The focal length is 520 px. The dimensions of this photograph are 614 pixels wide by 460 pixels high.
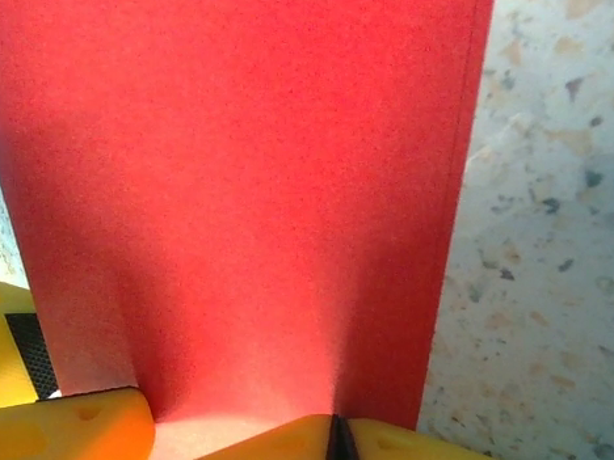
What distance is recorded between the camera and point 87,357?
4.69 inches

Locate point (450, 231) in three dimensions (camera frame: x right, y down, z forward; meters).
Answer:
(0.018, 0.000, 0.065)

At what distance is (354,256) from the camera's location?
74 millimetres

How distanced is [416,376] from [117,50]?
0.226 ft

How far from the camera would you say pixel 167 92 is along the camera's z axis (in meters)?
0.08

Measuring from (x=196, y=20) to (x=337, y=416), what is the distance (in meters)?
0.07

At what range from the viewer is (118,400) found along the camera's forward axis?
10.7 centimetres

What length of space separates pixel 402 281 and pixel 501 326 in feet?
0.05

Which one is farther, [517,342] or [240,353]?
[240,353]

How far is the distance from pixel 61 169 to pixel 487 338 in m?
0.08

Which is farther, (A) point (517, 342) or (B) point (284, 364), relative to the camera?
(B) point (284, 364)

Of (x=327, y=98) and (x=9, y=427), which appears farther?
(x=9, y=427)

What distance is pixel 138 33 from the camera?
0.08 metres

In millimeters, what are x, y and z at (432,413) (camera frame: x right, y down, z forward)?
(19, 28, 76)

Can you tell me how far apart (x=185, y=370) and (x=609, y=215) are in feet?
0.27

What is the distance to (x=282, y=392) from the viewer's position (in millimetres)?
94

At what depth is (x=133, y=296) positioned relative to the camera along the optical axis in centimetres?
10.4

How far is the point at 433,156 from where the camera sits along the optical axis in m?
0.06

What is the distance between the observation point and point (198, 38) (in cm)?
7.5

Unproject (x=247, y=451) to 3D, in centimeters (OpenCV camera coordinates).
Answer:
(-0.9, 3.2, 7.3)

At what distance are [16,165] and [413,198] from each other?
8.1 centimetres
